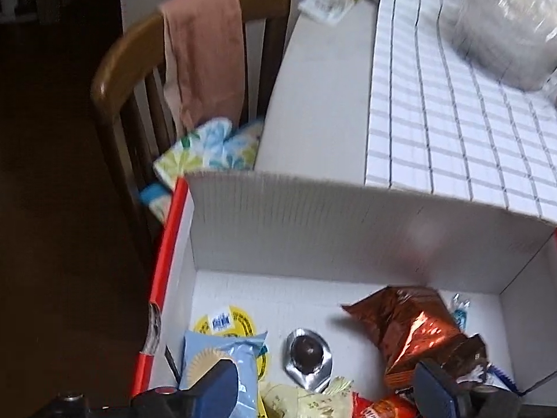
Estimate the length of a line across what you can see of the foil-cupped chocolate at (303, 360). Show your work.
Physical size: about 3.6 cm
Opposite edges: (283, 360), (332, 360)
Size in the image = 332 - 283 = 49 px
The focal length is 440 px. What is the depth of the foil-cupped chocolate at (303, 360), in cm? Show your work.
Depth = focal length * physical size / size in the image = 440 * 3.6 / 49 = 32.3 cm
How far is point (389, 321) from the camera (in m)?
0.31
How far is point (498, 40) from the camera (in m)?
0.59
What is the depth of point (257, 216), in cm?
29.6
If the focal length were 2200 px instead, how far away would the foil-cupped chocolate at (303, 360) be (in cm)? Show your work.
Depth = focal length * physical size / size in the image = 2200 * 3.6 / 49 = 161.6 cm
